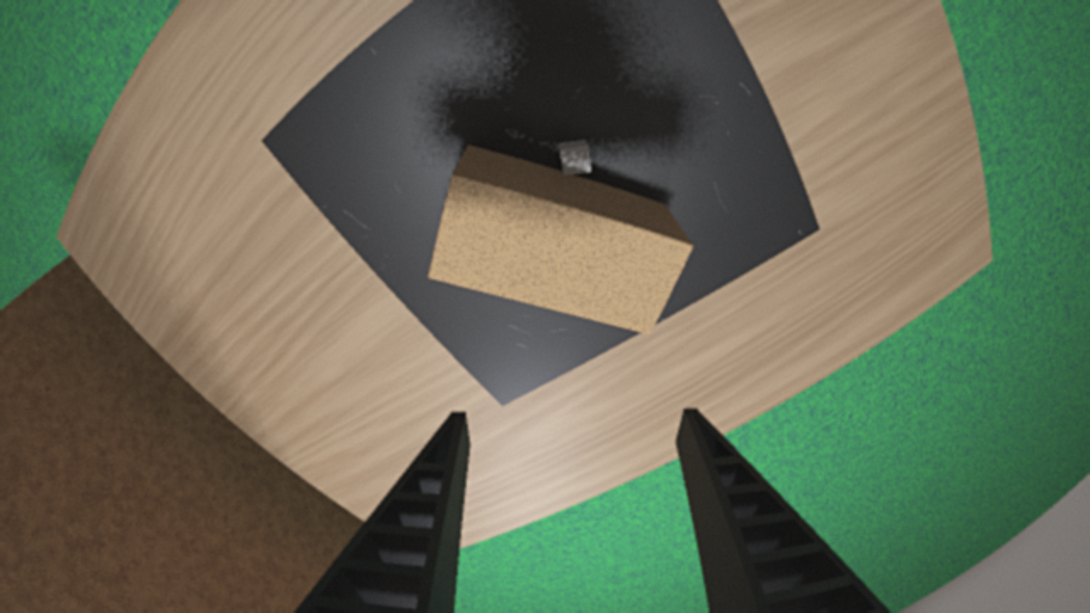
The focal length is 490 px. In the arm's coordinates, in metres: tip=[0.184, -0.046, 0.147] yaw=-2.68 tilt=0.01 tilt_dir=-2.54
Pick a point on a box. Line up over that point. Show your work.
Box: at (557, 240)
Where the gripper would land: (555, 229)
Offset right in the picture ≈ 0.002 m
Offset up in the picture ≈ -0.007 m
Picture right, in the arm's axes = (cos(yaw), sin(yaw)) = (cos(-2.68), sin(-2.68)) = (-0.895, -0.445)
Picture up, in the arm's axes = (-sin(yaw), cos(yaw)) = (0.445, -0.895)
Move = offset right × picture right + offset up × picture up = 0.002 × (-0.895, -0.445) + (-0.007) × (0.445, -0.895) = (-0.005, 0.005) m
Goal = tip + move = (0.184, -0.046) + (-0.005, 0.005) = (0.179, -0.041) m
Length of the move = √((-0.005)² + 0.005²) = 0.007 m
Lined up to begin with (within 0.02 m)? 0.007 < 0.02, so yes
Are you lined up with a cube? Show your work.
Cube: at (574, 157)
Where the gripper would land: (555, 229)
Offset right in the picture ≈ 0.015 m
Offset up in the picture ≈ 0.027 m
Picture right, in the arm's axes = (cos(yaw), sin(yaw)) = (cos(-2.68), sin(-2.68)) = (-0.895, -0.445)
Picture up, in the arm's axes = (-sin(yaw), cos(yaw)) = (0.445, -0.895)
Move = offset right × picture right + offset up × picture up = 0.015 × (-0.895, -0.445) + 0.027 × (0.445, -0.895) = (-0.001, -0.031) m
Goal = tip + move = (0.184, -0.046) + (-0.001, -0.031) = (0.183, -0.077) m
Length of the move = √((-0.001)² + (-0.031)²) = 0.031 m
Lined up (within 0.02 m)? 0.031 ≥ 0.02, so no
